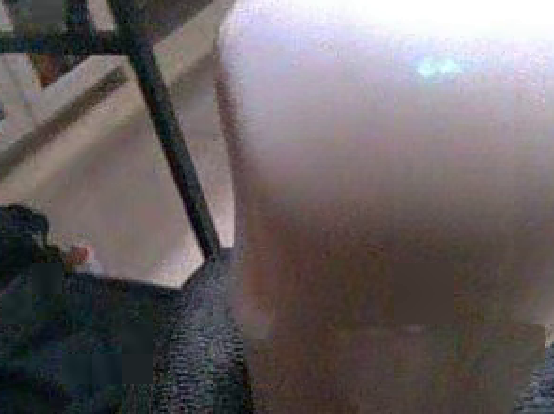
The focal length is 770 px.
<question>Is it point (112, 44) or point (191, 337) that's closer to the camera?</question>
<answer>Point (191, 337)</answer>
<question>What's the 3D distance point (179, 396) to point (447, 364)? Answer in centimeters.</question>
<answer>2.3 cm</answer>
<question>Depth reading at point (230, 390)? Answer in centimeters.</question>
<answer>6.4 cm</answer>
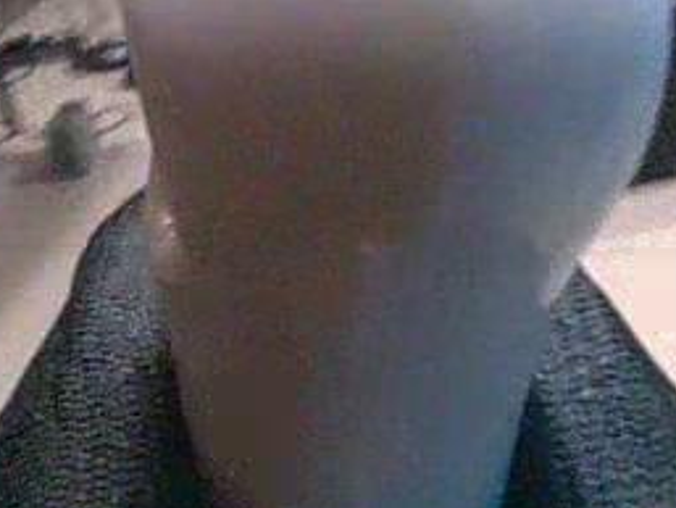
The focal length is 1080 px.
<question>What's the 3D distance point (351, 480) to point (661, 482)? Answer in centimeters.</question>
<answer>1.9 cm</answer>
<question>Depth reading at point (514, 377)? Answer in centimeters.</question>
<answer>5.8 cm</answer>
